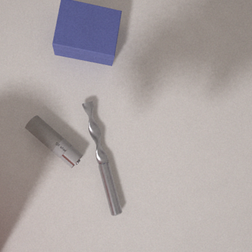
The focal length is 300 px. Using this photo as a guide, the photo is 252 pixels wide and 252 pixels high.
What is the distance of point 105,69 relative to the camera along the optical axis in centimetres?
26.7

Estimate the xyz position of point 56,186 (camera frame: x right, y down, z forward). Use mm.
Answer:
(-58, 50, 247)

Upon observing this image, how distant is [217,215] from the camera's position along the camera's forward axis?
26.2 cm

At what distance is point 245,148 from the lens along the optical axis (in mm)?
276

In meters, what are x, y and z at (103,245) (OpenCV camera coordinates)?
(-0.019, 0.098, 0.245)

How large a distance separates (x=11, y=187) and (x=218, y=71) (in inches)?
8.33

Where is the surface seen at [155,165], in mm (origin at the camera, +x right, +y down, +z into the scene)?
(27, 34, 261)

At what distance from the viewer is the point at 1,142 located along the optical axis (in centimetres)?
24.6

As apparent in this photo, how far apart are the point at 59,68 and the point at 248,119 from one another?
0.18 m

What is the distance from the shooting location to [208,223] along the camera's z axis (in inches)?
10.24

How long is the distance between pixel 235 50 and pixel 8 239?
26.3cm

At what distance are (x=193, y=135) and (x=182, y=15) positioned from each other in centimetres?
11.6

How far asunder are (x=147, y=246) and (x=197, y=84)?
152 mm

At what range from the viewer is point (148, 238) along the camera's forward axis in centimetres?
25.1

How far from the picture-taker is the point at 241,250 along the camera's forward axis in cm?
26.1

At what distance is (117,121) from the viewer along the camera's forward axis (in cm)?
26.2

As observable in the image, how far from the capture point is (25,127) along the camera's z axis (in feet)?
0.79
